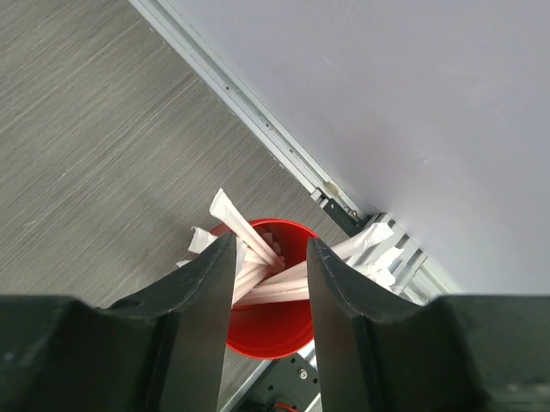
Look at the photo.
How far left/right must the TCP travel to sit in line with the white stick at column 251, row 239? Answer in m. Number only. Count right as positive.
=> -0.016
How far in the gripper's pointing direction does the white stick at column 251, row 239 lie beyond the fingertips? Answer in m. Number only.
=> 0.062
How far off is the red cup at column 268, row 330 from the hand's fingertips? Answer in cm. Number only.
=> 16.8
